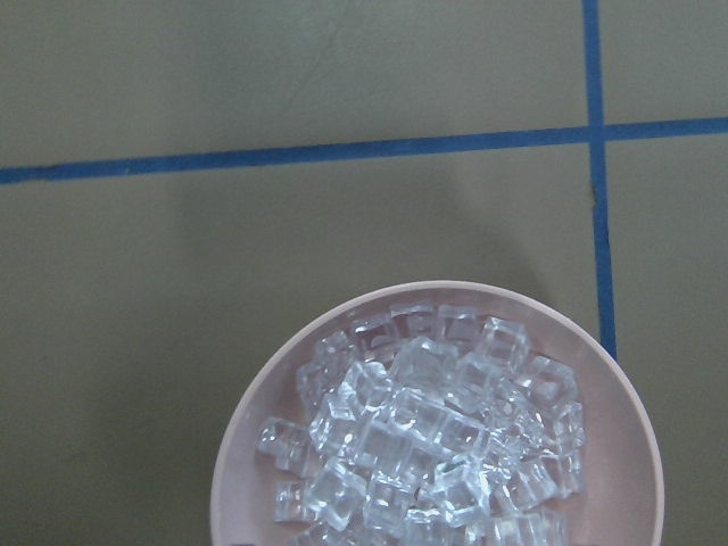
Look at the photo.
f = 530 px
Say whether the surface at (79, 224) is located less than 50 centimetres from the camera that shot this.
Yes
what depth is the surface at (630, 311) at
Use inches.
13.1 inches
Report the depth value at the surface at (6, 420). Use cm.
32.2 centimetres
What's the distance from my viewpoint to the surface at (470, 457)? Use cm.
27.3 centimetres
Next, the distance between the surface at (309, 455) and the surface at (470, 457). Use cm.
8.3 centimetres
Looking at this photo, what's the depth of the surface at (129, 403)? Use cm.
32.4 centimetres
